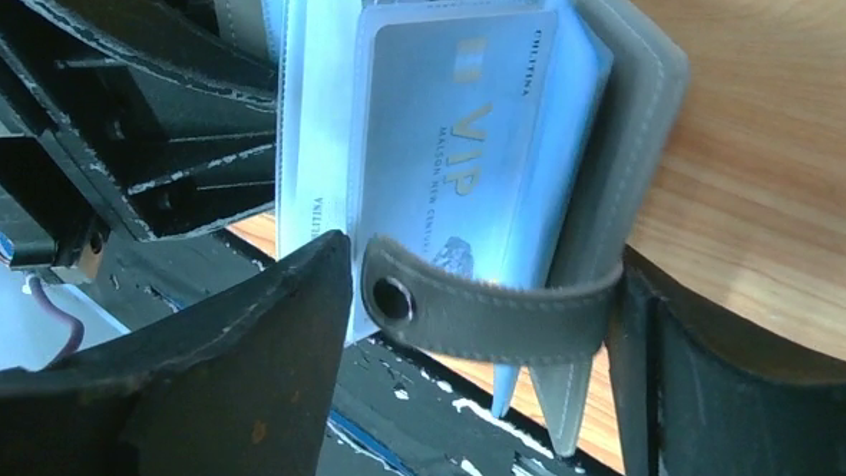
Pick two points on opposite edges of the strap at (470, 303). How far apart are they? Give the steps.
True span: about 4.9 cm
Edge pixels: (361, 292), (608, 318)
Span in pixels = sqrt((608 - 361)^2 + (318 - 292)^2) = 248 px
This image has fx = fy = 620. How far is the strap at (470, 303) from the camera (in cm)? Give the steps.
Depth = focal length * true span / span in pixels = 620 * 4.9 / 248 = 12.2 cm
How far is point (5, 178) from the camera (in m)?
0.14
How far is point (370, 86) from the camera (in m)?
0.12
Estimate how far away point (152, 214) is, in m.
0.17
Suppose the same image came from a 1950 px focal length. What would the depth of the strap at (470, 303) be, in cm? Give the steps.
Depth = focal length * true span / span in pixels = 1950 * 4.9 / 248 = 38.5 cm
